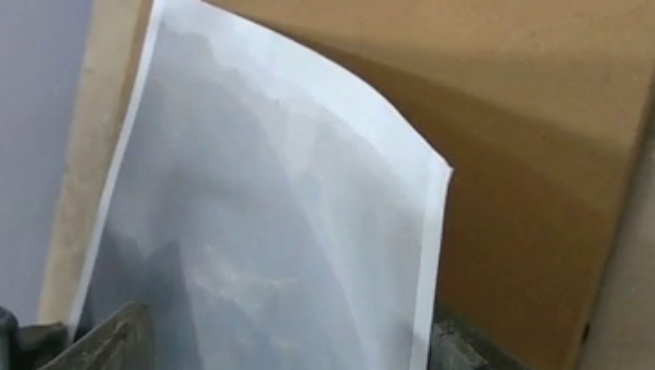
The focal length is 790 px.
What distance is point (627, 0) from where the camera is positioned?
16.9 cm

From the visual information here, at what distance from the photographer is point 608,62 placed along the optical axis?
170 mm

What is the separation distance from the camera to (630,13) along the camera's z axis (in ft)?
0.55

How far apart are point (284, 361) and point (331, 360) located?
0.090 feet

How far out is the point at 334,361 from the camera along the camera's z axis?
0.22 metres

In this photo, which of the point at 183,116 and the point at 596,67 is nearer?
the point at 596,67

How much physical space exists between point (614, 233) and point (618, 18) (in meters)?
0.05

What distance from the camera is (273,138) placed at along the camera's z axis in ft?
0.84

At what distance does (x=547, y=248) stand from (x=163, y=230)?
0.19 meters

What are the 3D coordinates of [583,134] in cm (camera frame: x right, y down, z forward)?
(5.5, -1.1, 17.2)

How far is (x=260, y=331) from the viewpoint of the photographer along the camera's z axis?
25.3cm

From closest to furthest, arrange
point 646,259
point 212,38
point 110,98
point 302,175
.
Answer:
point 646,259
point 302,175
point 212,38
point 110,98

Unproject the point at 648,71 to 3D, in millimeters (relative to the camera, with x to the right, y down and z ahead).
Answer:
(64, -23, 161)

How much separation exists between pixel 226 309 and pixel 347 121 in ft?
0.30

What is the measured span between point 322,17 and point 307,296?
0.312 ft

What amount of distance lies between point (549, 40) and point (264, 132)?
10.7 cm

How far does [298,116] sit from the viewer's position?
0.24 m

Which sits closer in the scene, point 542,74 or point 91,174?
point 542,74

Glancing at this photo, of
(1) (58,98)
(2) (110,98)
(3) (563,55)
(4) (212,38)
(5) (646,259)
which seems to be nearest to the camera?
(5) (646,259)

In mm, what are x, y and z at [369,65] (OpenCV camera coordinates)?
(12, -35, 240)

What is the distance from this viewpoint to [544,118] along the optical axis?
0.597 ft

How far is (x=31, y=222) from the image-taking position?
0.52 m
